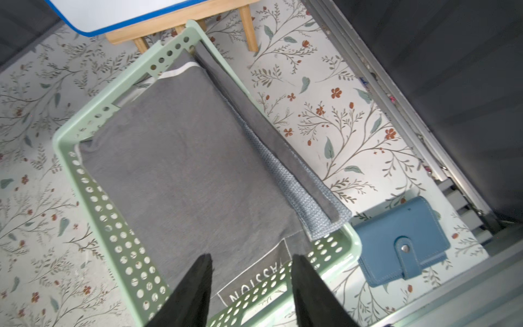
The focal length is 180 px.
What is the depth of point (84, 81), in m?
0.36
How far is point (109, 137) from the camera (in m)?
0.24
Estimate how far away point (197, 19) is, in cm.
24.0
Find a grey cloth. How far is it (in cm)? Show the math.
Location: (175, 162)
Opposite edges: (132, 101), (249, 266)
Apparent span = √((249 − 132)² + (266 − 101)²) = 202 px
Real span ≈ 24.8 cm
Depth = focal length × real span / apparent span = 180 × 24.8 / 202 = 22.1 cm
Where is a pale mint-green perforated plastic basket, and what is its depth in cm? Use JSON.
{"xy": [148, 293], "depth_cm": 23.8}
